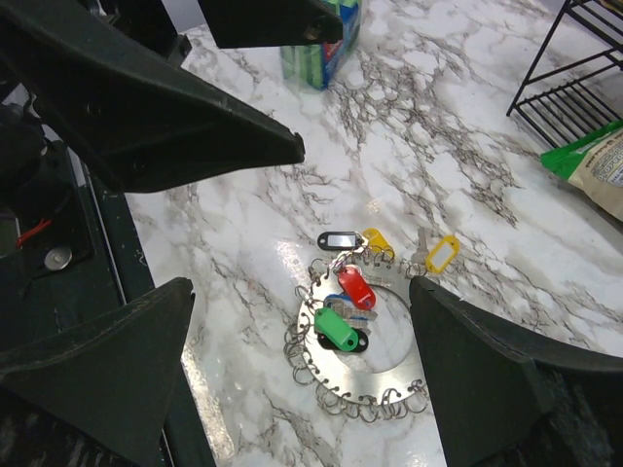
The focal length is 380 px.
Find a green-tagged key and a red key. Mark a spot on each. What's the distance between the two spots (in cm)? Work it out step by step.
Green-tagged key: pixel (327, 321), depth ≈ 36.1 cm
Red key: pixel (351, 281), depth ≈ 38.3 cm
Difference in the image plane ≈ 4.3 cm
Depth difference = 38.3 − 36.1 = 2.2 cm
Distance = √(difference in the image plane² + depth difference²) = √(4.3² + 2.2²) = 4.8 cm
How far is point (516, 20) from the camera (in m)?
0.597
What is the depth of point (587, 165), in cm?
38.7
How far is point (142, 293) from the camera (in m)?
0.406
